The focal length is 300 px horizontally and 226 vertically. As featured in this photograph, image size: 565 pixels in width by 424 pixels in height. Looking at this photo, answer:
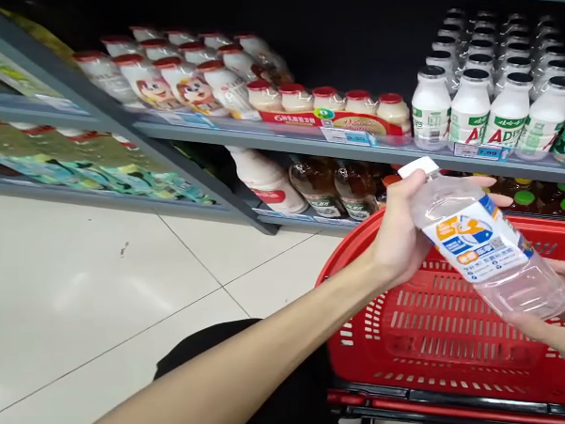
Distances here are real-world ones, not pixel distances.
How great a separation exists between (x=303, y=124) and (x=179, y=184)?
1.659 feet

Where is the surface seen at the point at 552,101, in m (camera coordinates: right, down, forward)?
(0.278, -0.174, 0.250)

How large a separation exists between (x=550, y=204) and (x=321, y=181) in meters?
0.503

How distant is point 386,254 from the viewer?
221 millimetres

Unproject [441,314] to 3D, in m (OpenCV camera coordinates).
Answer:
(0.336, 0.330, 0.649)

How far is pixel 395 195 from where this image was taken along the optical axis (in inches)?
8.09

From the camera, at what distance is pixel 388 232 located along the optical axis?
216mm

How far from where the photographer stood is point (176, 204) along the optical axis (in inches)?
41.51

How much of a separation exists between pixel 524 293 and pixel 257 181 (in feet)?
2.081

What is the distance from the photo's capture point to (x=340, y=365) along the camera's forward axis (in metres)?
0.419

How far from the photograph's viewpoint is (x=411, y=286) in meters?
0.698

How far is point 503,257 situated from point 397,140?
307 mm

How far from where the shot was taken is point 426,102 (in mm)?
332

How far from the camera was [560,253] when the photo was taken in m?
0.398

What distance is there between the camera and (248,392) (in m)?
0.263

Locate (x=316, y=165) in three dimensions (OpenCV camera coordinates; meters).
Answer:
(0.059, -0.123, 0.657)
